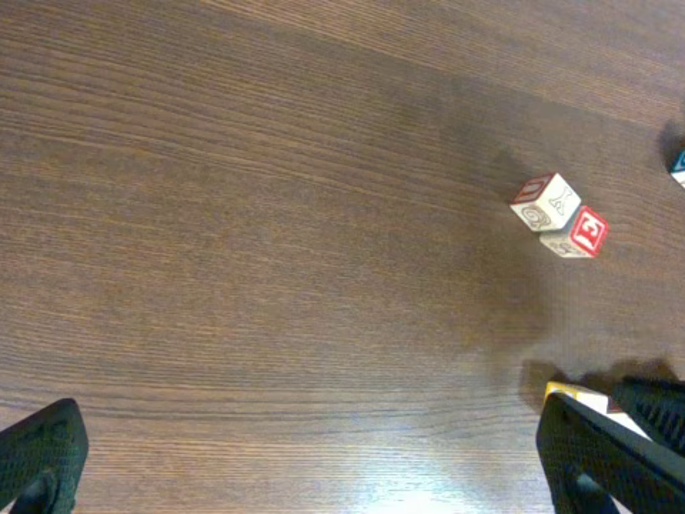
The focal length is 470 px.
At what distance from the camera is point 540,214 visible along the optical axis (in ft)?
1.16

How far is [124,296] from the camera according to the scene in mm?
275

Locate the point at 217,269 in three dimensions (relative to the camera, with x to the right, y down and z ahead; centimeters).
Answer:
(-8.1, 0.8, 29.4)

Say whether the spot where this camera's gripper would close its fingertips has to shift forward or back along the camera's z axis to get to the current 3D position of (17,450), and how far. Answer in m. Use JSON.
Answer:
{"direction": "back", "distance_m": 0.023}

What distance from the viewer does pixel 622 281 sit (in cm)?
41.1

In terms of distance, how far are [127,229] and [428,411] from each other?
245mm

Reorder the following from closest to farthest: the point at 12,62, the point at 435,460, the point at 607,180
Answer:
the point at 12,62, the point at 435,460, the point at 607,180

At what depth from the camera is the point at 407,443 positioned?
0.34 meters

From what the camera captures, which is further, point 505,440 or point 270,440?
point 505,440

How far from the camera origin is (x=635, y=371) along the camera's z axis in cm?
41.6

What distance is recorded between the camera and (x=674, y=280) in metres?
0.43

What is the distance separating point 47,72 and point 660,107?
488 millimetres

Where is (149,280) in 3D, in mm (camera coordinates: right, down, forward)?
(-120, 15, 280)

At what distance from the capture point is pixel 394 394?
0.34 m

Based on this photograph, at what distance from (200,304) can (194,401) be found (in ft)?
0.20

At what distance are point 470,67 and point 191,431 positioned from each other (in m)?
0.33

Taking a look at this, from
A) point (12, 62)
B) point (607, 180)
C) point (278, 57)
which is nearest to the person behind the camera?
point (12, 62)

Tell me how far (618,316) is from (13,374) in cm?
45.4

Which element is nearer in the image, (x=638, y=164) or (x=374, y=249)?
(x=374, y=249)

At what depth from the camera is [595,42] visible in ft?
1.33

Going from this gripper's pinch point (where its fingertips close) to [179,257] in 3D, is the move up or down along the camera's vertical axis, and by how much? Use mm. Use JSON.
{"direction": "up", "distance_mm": 34}

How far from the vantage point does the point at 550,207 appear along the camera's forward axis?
347 mm

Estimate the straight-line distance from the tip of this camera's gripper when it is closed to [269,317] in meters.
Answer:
0.21

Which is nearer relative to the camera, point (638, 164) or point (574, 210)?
point (574, 210)

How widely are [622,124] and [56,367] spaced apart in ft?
1.55

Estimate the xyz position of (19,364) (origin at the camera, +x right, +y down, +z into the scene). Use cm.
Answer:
(-18.7, 6.2, 25.5)

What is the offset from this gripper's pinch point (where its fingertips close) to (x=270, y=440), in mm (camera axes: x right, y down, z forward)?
(-41, 88, 210)
